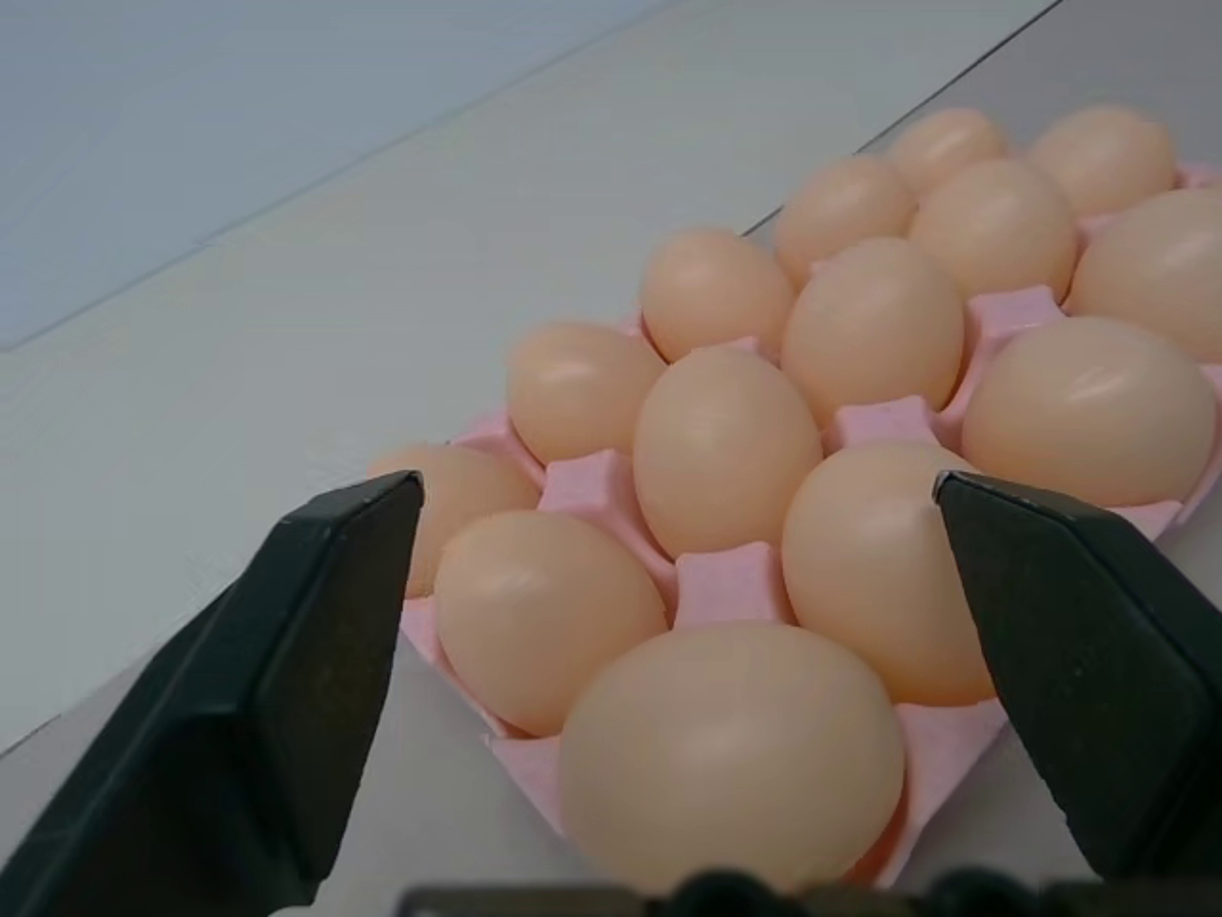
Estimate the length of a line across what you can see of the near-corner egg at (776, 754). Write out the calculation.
Real size: about 4.7 cm
Opposite edges: (559, 761), (906, 751)
Size in pixels = sqrt((906 - 559)^2 + (761 - 751)^2) = 347 px
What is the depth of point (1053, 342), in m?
0.13
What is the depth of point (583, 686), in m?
0.12
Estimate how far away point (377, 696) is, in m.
0.08
